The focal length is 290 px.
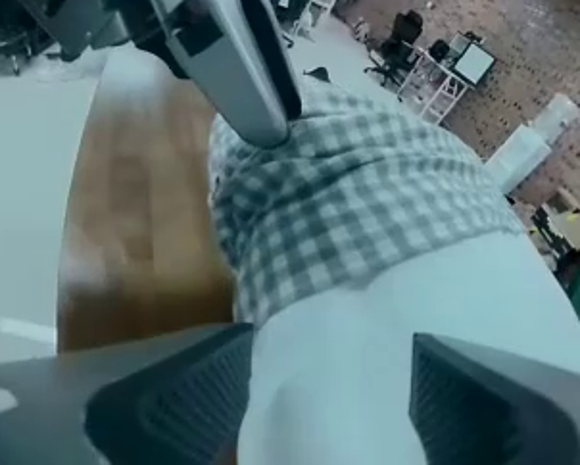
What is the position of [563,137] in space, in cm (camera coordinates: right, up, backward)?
(269.0, 87.5, -201.1)

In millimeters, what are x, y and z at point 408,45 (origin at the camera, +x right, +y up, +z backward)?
(1562, 2557, -3249)

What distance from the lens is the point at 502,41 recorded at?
100.04 inches

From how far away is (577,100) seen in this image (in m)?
1.840

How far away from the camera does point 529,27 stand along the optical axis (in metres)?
2.198

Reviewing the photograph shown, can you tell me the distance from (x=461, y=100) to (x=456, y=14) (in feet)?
5.069

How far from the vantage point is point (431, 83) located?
3.223 m

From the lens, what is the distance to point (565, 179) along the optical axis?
2.017 m

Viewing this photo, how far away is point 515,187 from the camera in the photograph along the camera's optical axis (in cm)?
250.8

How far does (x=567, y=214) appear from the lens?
1781 mm

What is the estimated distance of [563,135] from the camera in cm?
201.0

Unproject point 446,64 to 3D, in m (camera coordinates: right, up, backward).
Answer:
(1.883, 2.049, -2.857)

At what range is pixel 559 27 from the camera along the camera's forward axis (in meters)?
1.861
